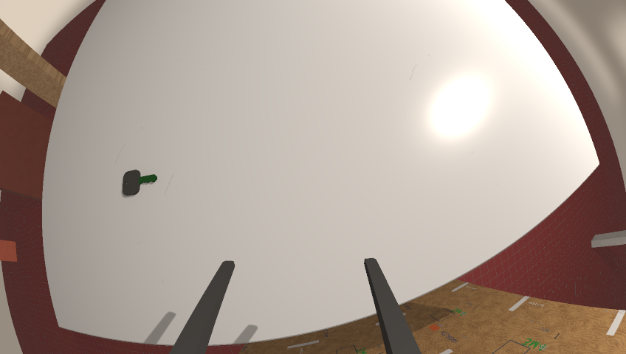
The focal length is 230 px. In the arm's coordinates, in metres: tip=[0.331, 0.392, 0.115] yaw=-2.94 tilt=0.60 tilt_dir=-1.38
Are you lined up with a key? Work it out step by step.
Key: pixel (135, 181)
Where the gripper would land, going straight down: (304, 253)
Offset right in the image ~ -0.171 m
Offset up in the image ~ 0.062 m
Image right, in the arm's axes = (cos(yaw), sin(yaw)) = (cos(-2.94), sin(-2.94)) = (-0.980, -0.200)
Image up, in the arm's axes = (-sin(yaw), cos(yaw)) = (0.200, -0.980)
Move = offset right * image right + offset up * image up = -0.171 * (-0.980, -0.200) + 0.062 * (0.200, -0.980) = (0.180, -0.027) m
Target = tip + move = (0.331, 0.392) + (0.180, -0.027) = (0.511, 0.365) m
Distance to move = sqrt(0.180**2 + (-0.027)**2) = 0.182 m
Lined up (within 0.02 m)? 0.182 >= 0.02, so no
